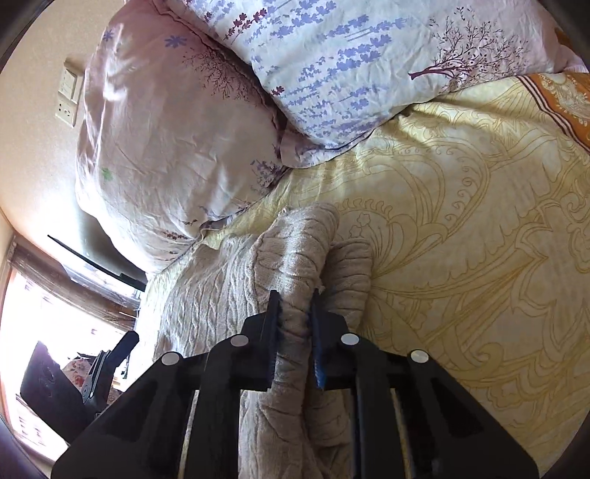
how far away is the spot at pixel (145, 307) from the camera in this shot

512 mm.

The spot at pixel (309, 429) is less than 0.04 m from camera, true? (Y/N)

N.

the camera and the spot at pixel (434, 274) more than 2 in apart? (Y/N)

Y.

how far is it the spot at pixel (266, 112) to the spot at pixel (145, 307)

581 mm.

